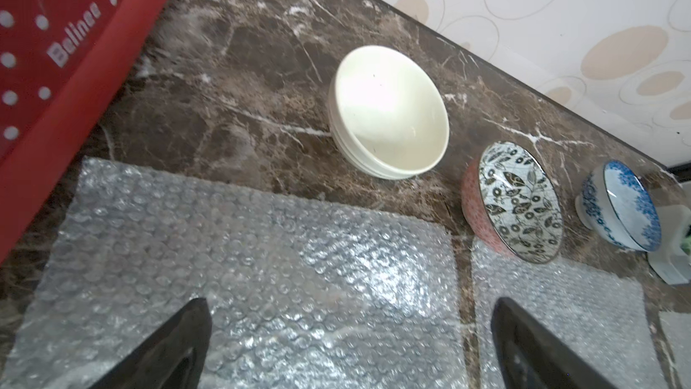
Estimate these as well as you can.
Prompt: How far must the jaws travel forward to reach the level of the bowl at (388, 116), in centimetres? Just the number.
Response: 21.8

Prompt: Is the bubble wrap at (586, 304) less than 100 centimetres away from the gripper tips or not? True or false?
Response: True

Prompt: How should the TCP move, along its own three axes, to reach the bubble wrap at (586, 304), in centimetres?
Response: 29.6 to the right, then 22.5 down, then 17.0 forward

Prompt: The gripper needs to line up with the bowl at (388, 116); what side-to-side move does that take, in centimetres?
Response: 4.1 to the right

